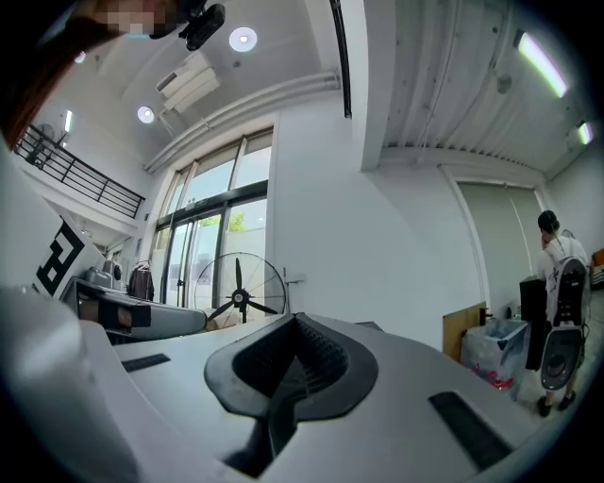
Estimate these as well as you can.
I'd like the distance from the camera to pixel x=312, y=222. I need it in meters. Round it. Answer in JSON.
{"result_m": 1.4}
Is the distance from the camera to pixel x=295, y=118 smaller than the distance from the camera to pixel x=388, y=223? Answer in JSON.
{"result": false}
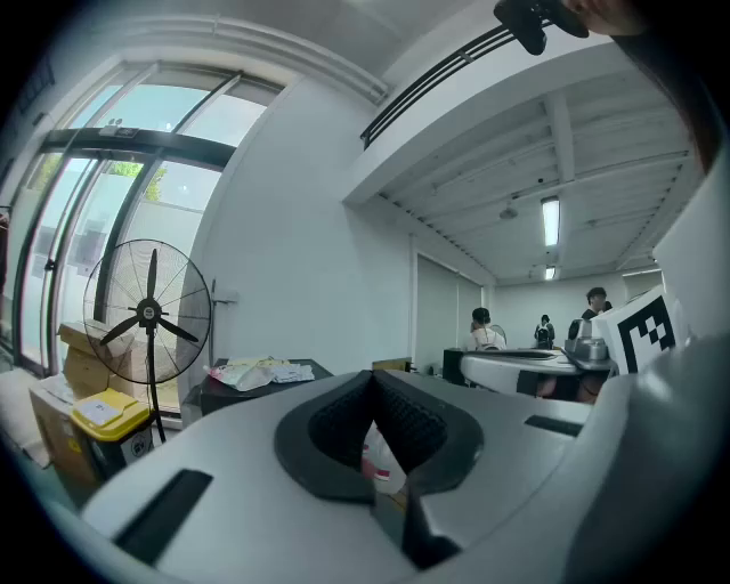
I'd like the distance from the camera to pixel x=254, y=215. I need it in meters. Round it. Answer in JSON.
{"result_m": 1.2}
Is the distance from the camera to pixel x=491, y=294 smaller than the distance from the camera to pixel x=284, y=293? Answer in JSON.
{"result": false}
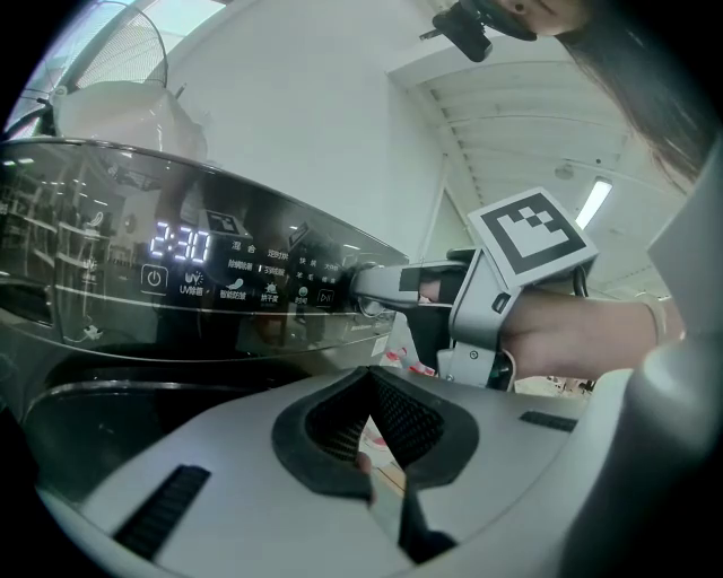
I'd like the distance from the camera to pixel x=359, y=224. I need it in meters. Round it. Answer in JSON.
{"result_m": 1.1}
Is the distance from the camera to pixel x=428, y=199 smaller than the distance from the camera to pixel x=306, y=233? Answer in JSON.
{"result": false}
